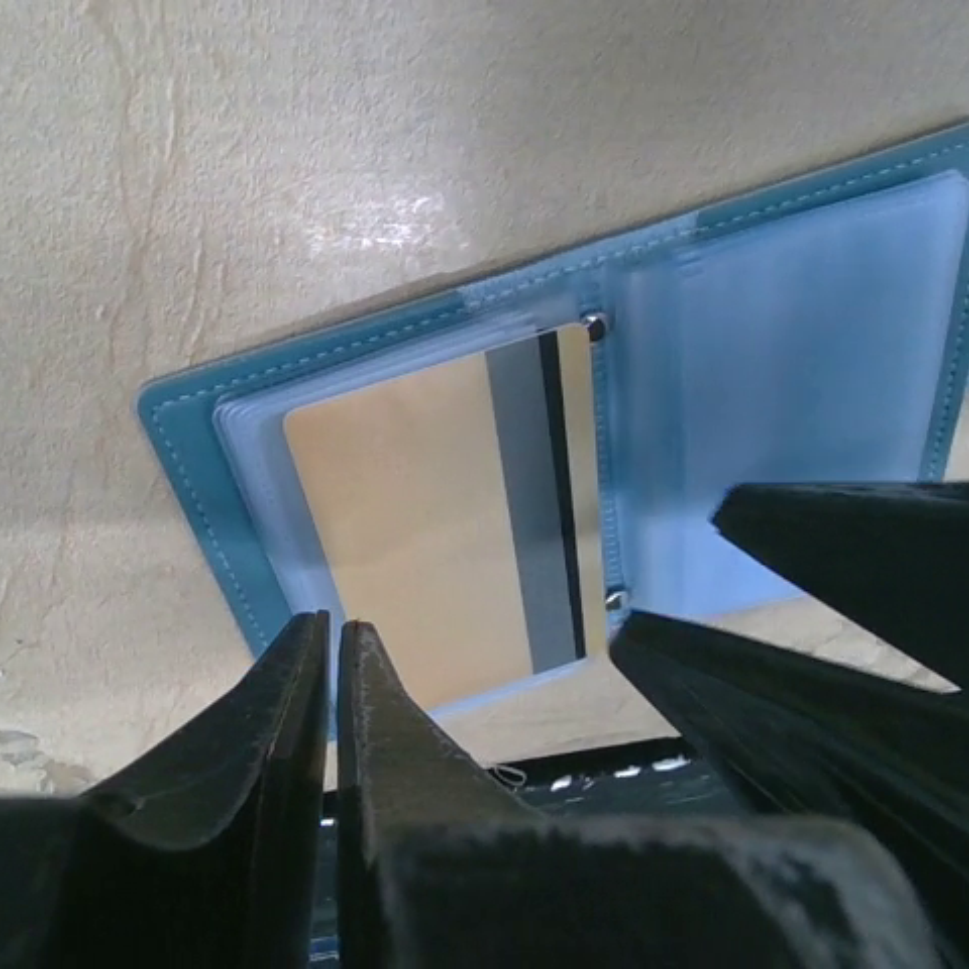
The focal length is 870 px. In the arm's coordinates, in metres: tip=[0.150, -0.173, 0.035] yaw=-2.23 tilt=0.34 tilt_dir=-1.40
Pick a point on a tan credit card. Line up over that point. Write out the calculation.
Tan credit card: at (447, 473)
Spot straight below the gripper: (311, 554)
Error right in the image ≈ 0.025 m
Error up in the image ≈ 0.015 m
Image right, in the arm's axes = (cos(yaw), sin(yaw)) = (cos(-2.23), sin(-2.23)) = (-0.612, -0.790)
Image up, in the arm's axes = (-sin(yaw), cos(yaw)) = (0.790, -0.612)
Move = error right * image right + error up * image up = 0.025 * (-0.612, -0.790) + 0.015 * (0.790, -0.612) = (-0.003, -0.029) m
Target = tip + move = (0.150, -0.173) + (-0.003, -0.029) = (0.147, -0.202) m
Distance to move = sqrt((-0.003)^2 + (-0.029)^2) = 0.029 m
Lined up to begin with (within 0.02 m)? 0.029 >= 0.02, so no
